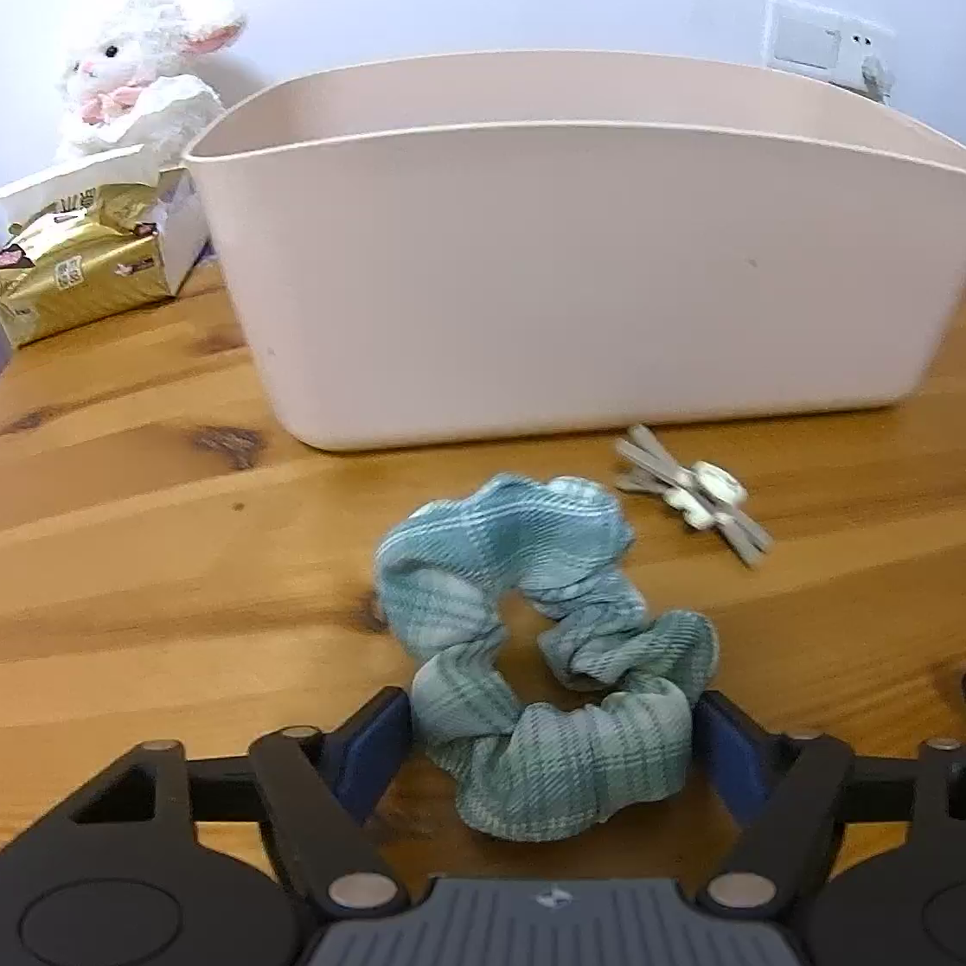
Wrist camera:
A tool is carried from the green scrunchie straight over to the white plush rabbit. Does it head left or right in the picture? -> left
If the green scrunchie were picked up and set down right beside the white plush rabbit, would it have moved mostly away from the camera or toward the camera? -> away from the camera
If the image were displayed upside down on a monitor, which of the white plush rabbit or the green scrunchie would a viewer see further up the screen? -> the green scrunchie
From the camera's view, to catch the green scrunchie before it topples sideways into the white plush rabbit, put the support on its left or right side? -> left
Suppose one were moved onto the camera's line of sight to the other, both keeping their distances. Which of the white plush rabbit or the green scrunchie would do the blocking? -> the green scrunchie
